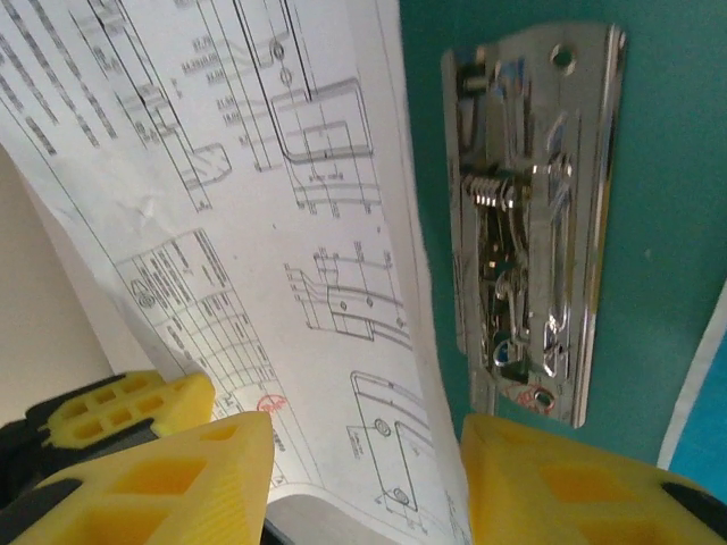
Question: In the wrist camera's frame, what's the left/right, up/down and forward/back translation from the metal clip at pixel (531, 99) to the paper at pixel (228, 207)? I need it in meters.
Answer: 0.087 m to the left; 0.012 m down; 0.076 m forward

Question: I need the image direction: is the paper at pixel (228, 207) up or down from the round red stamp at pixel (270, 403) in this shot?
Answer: up

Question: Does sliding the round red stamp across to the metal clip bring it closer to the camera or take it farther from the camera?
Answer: closer

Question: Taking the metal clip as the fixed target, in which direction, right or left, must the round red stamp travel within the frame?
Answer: right

